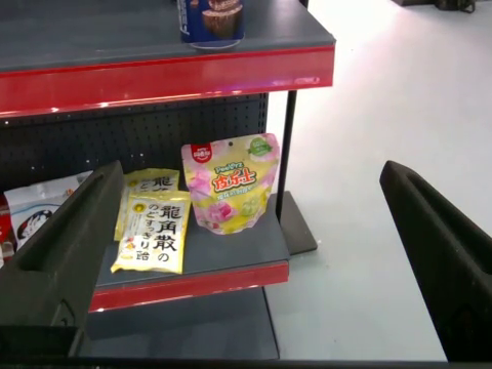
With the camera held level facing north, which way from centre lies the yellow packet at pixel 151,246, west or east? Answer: west
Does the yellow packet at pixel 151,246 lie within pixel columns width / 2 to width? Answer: no
